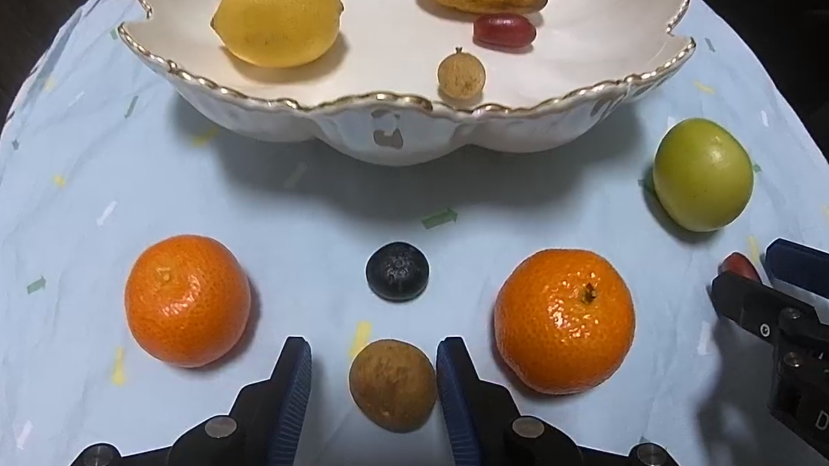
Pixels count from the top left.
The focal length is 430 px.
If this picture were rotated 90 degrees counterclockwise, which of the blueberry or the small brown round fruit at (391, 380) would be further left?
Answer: the blueberry
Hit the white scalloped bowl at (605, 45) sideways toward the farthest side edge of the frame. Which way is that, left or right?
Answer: left
